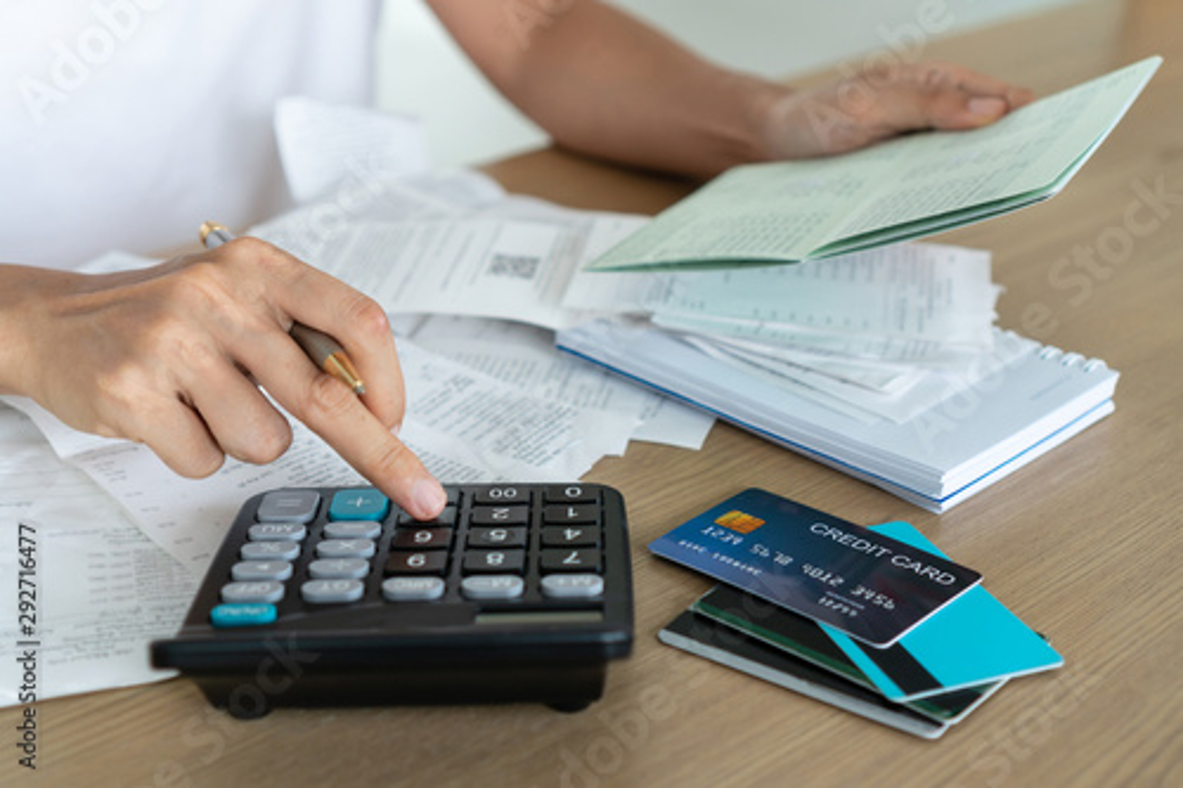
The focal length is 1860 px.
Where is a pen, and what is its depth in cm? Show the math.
Position in the image: (299, 330)
Opposite edges: (204, 223), (363, 394)
Span in the image = sqrt((363 - 204)**2 + (394 - 223)**2) = 233 px
Physical span ~ 7.2 cm
Depth = focal length * physical span / span in the image = 1860 * 7.2 / 233 = 57.5 cm
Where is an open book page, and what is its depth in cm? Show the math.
Position in the image: (883, 185)
Opposite edges: (590, 266), (1153, 72)
Span in the image = sqrt((1153 - 590)**2 + (266 - 72)**2) = 595 px
Physical span ~ 22.4 cm
Depth = focal length * physical span / span in the image = 1860 * 22.4 / 595 = 70.0 cm
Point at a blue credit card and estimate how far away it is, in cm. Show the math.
Position in the image: (817, 564)
Opposite edges: (654, 540), (964, 592)
Span in the image = sqrt((964 - 654)**2 + (592 - 540)**2) = 314 px
Physical span ~ 9.5 cm
Depth = focal length * physical span / span in the image = 1860 * 9.5 / 314 = 56.3 cm
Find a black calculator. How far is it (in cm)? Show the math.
Position in the image: (412, 602)
Opposite edges: (152, 644), (630, 583)
Span in the image = sqrt((630 - 152)**2 + (644 - 583)**2) = 482 px
Physical span ~ 13.4 cm
Depth = focal length * physical span / span in the image = 1860 * 13.4 / 482 = 51.7 cm
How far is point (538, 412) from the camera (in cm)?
66.6
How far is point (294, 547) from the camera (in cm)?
54.1
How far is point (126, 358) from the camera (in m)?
0.573
